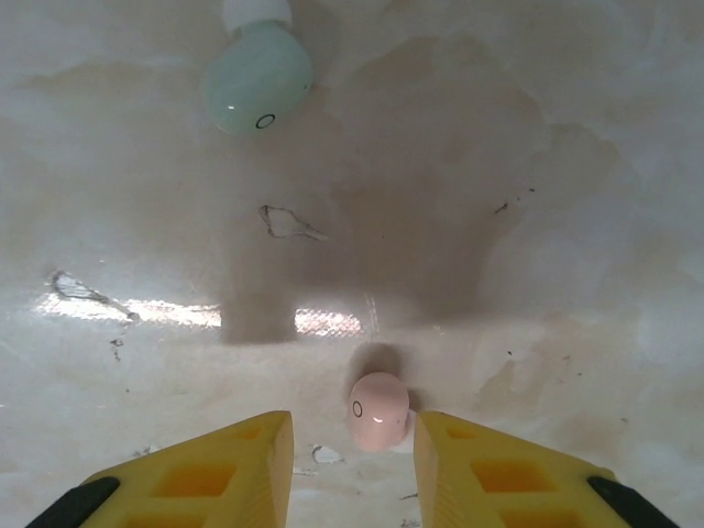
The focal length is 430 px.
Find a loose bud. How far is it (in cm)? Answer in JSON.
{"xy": [381, 410], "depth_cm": 11.1}
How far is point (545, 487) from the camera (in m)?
0.06
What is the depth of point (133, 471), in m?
0.07
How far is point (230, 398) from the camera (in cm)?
11.6
